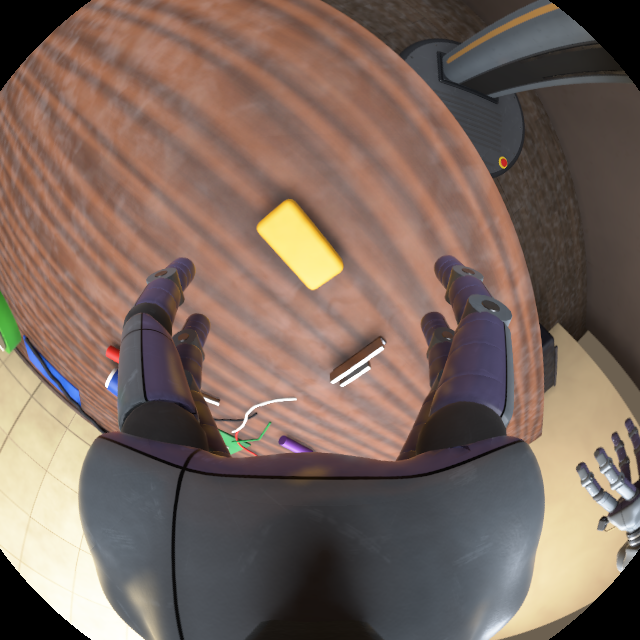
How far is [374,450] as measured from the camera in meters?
0.570

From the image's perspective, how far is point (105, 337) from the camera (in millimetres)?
343

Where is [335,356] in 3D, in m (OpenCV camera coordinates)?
(0.024, 0.056, 0.363)

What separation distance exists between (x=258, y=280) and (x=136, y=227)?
19.4cm

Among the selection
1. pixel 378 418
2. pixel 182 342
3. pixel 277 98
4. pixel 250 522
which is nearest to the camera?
pixel 250 522

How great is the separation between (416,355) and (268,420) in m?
0.329

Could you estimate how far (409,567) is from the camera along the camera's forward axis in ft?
0.049

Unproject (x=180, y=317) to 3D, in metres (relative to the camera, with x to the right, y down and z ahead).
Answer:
(-0.213, -0.004, 0.319)

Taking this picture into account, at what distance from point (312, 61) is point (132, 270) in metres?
0.359

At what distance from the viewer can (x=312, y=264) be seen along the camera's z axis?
0.250m

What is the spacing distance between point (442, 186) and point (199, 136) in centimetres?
28.4

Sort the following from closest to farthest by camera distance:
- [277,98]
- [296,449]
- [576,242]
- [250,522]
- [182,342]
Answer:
[250,522]
[182,342]
[277,98]
[296,449]
[576,242]

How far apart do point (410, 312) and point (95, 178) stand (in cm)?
50.5

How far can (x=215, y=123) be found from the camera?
0.177 meters

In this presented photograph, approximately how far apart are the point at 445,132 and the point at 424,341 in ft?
0.982

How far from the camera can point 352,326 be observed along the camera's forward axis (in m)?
0.332

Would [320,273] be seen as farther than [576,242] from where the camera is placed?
No

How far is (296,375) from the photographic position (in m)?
0.387

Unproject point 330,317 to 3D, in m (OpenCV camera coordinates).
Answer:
(0.014, -0.003, 0.323)

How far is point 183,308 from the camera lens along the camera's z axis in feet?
1.018

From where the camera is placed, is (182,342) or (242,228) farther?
(242,228)

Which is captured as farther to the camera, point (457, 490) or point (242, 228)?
point (242, 228)

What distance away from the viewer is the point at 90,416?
0.557 m
